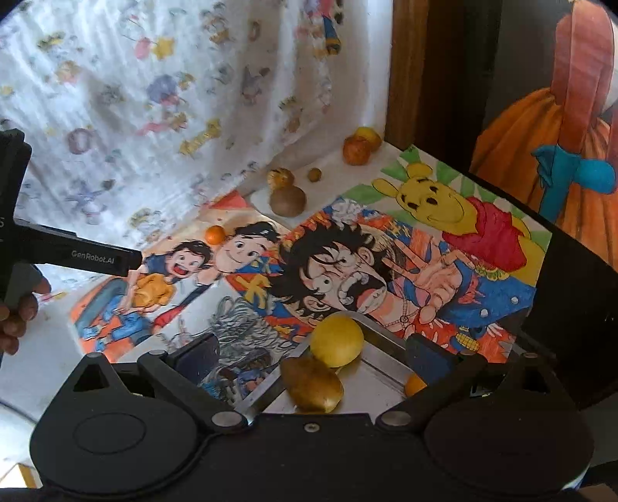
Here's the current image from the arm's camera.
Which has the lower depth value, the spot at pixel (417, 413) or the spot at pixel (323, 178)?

The spot at pixel (417, 413), I think.

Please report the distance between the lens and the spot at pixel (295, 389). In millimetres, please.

Looks like 262 millimeters.

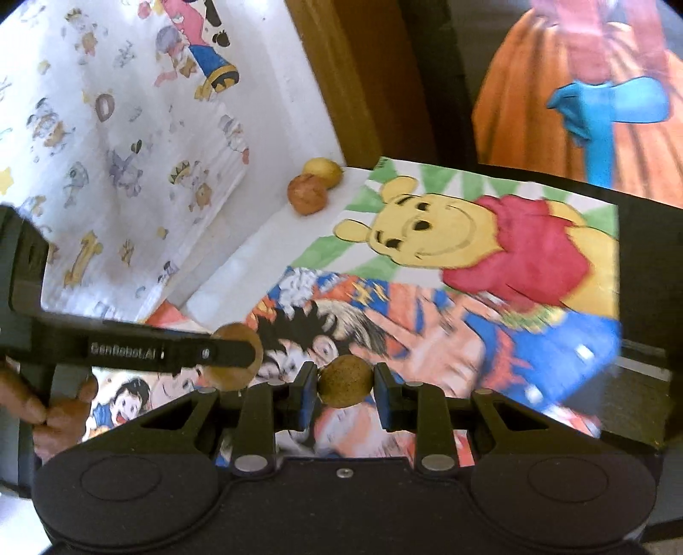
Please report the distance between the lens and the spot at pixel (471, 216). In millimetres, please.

Looks like 372 millimeters.

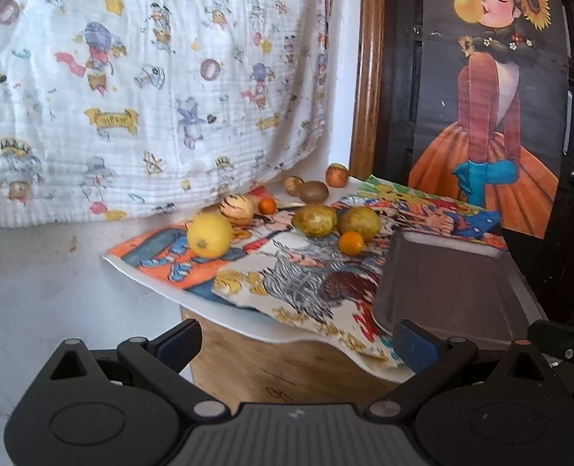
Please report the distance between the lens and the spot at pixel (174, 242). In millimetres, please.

Looks like 372 millimeters.

